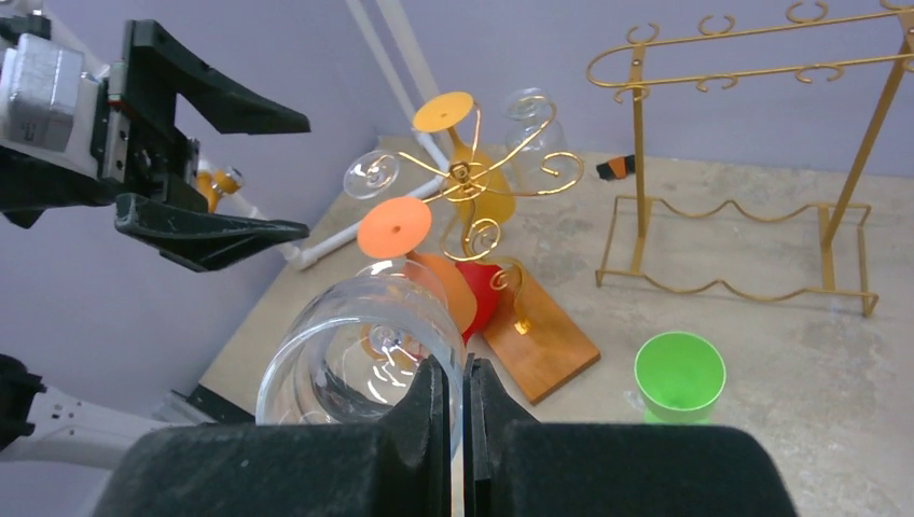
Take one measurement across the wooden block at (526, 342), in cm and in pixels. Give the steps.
Real size ≈ 11.9 cm
Edges: (502, 361), (566, 313)
Size in the image = √((566 − 502)² + (361 − 313)²) = 80 px
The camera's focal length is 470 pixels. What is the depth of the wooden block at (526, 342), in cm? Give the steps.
Depth = focal length × real size ÷ size in the image = 470 × 11.9 ÷ 80 = 69.9 cm
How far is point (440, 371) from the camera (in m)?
0.116
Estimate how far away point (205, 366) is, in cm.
92.5
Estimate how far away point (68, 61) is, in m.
0.225
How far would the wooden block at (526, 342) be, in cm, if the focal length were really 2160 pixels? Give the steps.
Depth = focal length × real size ÷ size in the image = 2160 × 11.9 ÷ 80 = 321.3 cm
